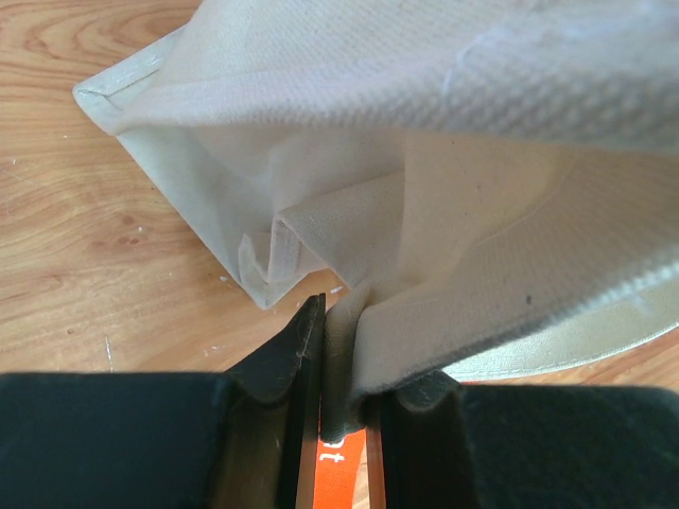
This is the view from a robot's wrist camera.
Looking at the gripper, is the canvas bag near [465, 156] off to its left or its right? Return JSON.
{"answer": "right"}
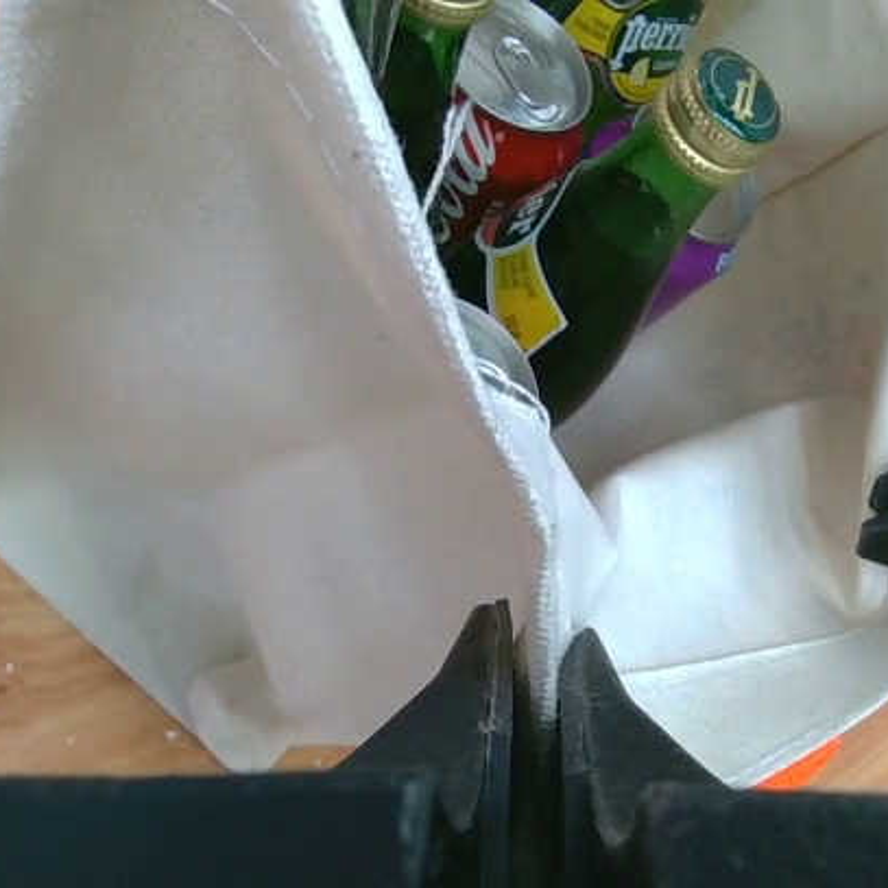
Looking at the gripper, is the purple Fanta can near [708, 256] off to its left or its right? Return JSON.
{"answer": "right"}
